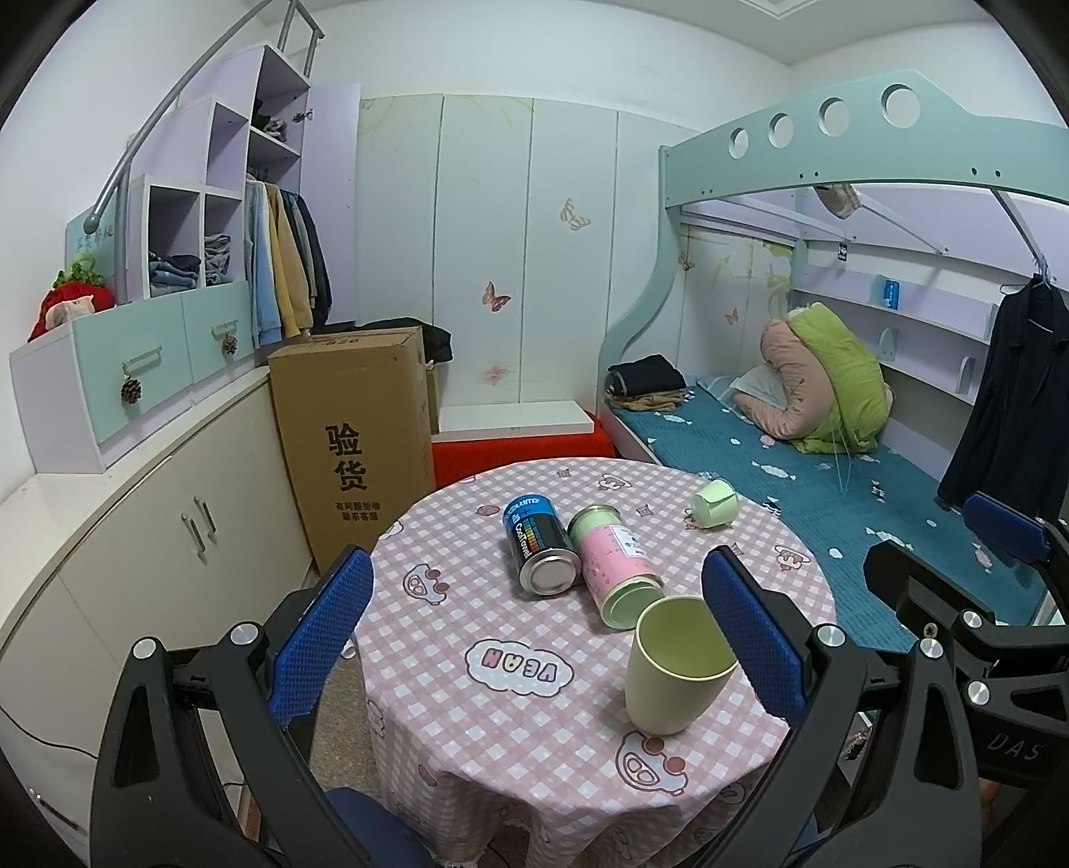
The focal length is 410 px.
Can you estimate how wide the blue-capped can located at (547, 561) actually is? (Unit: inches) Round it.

about 2 inches

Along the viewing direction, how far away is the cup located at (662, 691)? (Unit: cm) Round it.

about 22 centimeters

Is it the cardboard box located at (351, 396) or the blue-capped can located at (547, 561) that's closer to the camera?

the blue-capped can

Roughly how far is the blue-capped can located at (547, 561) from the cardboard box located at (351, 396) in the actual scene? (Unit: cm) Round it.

about 90 centimeters

